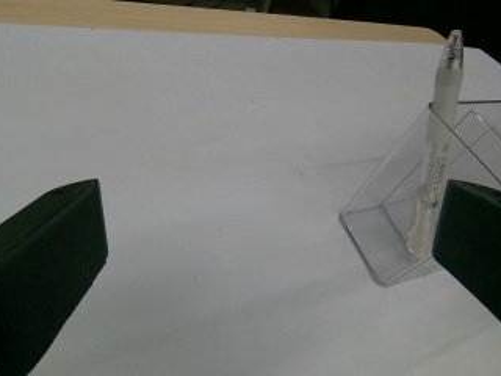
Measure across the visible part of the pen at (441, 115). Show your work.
Physical span ≈ 12.3 cm
Endpoints: (417, 258), (456, 30)
Apparent span = √((456 − 417)² + (258 − 30)²) = 231 px
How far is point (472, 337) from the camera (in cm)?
21.5
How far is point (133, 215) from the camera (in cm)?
20.6
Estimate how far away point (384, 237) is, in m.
0.241
